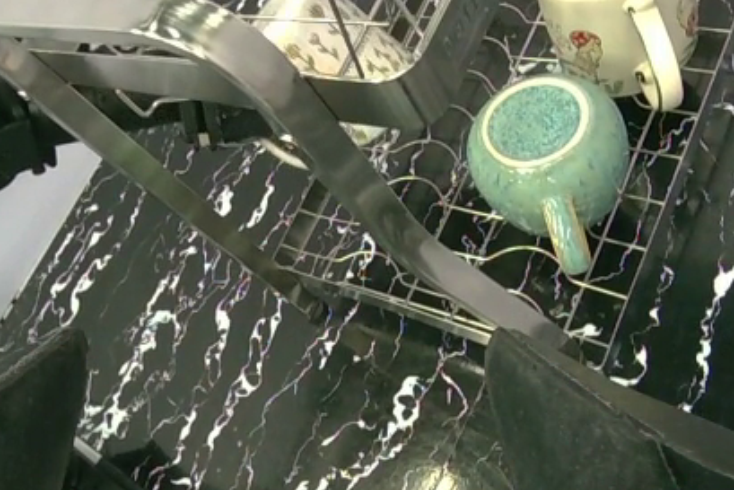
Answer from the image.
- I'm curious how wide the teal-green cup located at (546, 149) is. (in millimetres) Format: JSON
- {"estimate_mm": 112}
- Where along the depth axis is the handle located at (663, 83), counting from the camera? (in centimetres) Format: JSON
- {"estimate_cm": 46.3}
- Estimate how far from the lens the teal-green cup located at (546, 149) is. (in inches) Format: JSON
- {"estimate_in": 18.1}
